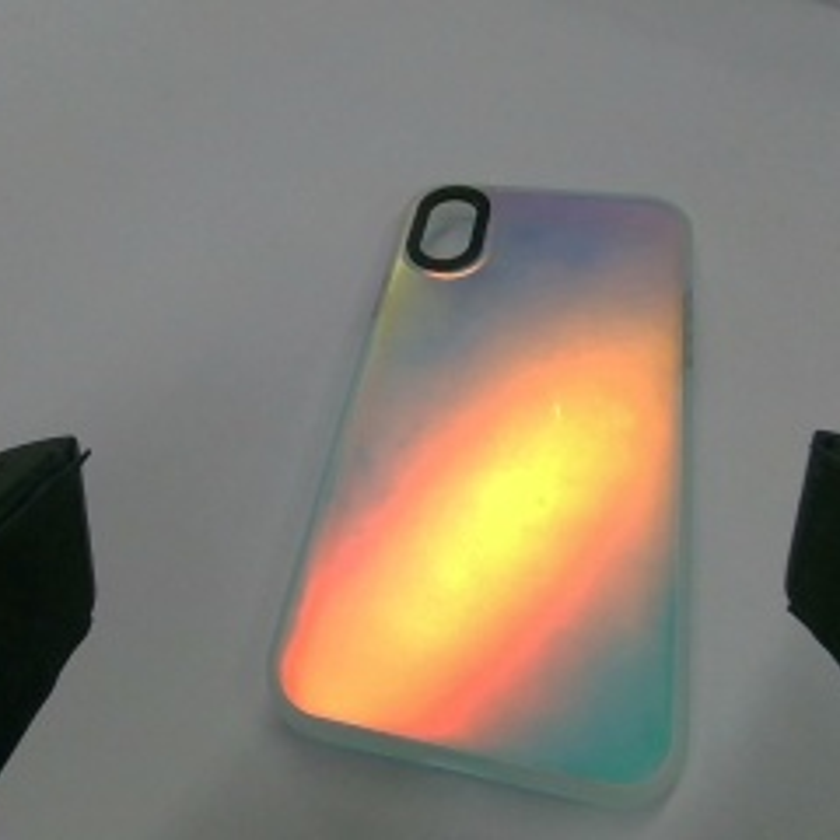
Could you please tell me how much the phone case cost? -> I can't tell its price from the photo.
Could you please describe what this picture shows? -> A shiny, iridescent phone case with a black-rimmed camera opening lies on a plain pale surface, with dark gripper fingers at the left and right edges.
width of the case at column 502, row 502? -> 7.6 cm.
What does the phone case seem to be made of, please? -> It looks like plastic.
Estimate the camera's range to the case at column 502, row 502. -> 16.3 cm.
